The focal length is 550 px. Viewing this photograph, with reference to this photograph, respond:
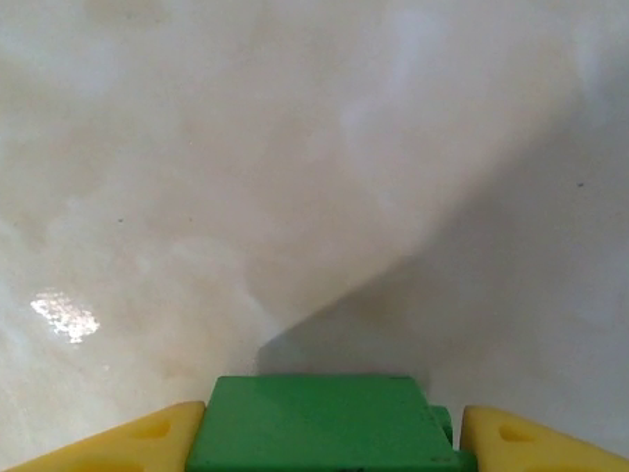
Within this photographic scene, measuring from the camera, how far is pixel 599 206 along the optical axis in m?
0.105

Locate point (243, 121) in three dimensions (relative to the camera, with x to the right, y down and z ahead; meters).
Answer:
(-0.013, -0.021, 0.101)

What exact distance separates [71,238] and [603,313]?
0.105 metres

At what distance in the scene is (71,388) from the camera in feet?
0.352

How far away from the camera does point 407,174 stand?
103mm

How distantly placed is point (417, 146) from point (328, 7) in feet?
0.098

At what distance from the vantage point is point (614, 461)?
0.070m

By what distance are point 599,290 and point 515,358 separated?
2.1cm

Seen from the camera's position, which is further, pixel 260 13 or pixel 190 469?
pixel 260 13

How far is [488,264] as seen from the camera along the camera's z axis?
10.6 centimetres

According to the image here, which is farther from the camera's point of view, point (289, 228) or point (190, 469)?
point (289, 228)

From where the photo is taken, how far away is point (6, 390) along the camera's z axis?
0.107 meters

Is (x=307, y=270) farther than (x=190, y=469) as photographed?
Yes

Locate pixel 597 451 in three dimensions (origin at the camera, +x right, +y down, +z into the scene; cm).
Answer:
(3.8, 2.9, 7.2)

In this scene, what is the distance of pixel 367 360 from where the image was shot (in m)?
0.108

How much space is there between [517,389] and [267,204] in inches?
2.47

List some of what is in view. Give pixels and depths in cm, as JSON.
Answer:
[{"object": "green lego", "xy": [310, 462], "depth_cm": 7.4}]

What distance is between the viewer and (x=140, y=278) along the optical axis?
105 mm
